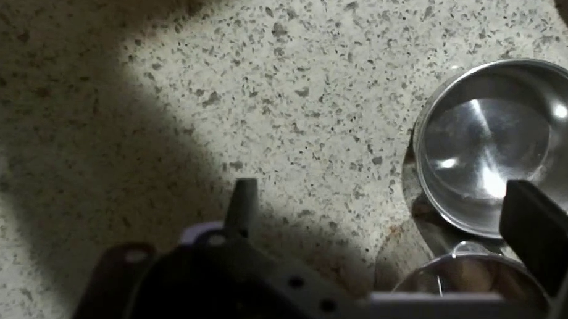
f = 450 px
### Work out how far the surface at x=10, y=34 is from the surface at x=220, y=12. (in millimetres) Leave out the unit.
148

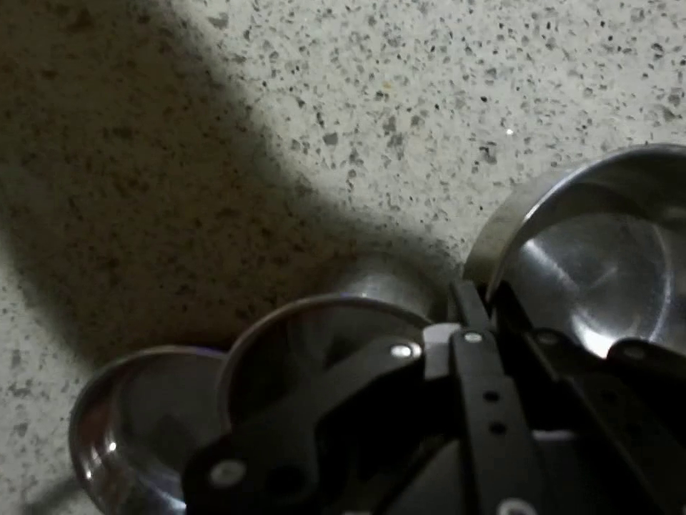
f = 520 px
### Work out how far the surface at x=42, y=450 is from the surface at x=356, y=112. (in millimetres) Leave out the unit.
276

